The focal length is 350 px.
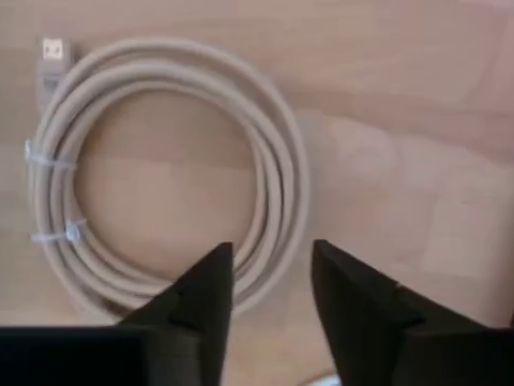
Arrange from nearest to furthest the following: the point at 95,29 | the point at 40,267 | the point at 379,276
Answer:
the point at 379,276
the point at 95,29
the point at 40,267

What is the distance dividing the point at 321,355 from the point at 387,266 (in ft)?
0.222

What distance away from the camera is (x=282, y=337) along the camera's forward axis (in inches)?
8.19

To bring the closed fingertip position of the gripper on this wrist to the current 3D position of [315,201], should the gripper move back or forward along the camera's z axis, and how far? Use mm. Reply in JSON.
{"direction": "forward", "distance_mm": 83}

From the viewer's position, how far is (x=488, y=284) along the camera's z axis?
0.212 m

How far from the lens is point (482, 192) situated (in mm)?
201

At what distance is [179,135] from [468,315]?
0.201 meters

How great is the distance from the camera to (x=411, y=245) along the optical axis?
8.01 inches

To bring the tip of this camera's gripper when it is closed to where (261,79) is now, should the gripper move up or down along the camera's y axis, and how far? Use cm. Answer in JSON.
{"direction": "up", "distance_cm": 7.5}

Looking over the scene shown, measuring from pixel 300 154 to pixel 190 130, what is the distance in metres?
0.059

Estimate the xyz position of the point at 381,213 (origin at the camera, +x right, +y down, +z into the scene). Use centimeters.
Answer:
(6.9, 1.1, 19.8)

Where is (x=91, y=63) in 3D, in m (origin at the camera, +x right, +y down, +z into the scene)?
(-0.081, -0.064, 0.165)

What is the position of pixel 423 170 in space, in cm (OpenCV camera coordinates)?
(9.1, -1.3, 19.5)

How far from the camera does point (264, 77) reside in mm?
173

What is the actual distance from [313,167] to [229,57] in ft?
0.234

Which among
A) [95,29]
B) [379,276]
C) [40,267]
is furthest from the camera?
[40,267]

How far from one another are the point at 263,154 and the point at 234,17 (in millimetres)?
69

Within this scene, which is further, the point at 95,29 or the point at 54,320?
the point at 54,320

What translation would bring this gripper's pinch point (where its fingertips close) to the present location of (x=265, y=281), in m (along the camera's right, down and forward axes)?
(0.001, 0.030, 0.083)

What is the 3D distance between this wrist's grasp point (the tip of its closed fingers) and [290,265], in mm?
92

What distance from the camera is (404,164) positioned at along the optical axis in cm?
19.3

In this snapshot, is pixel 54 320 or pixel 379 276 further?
pixel 54 320

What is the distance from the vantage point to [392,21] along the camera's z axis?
178mm

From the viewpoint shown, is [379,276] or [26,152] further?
[26,152]

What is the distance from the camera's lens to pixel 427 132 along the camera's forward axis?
0.191 m

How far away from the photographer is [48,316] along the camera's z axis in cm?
19.3

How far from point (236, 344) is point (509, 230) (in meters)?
0.172
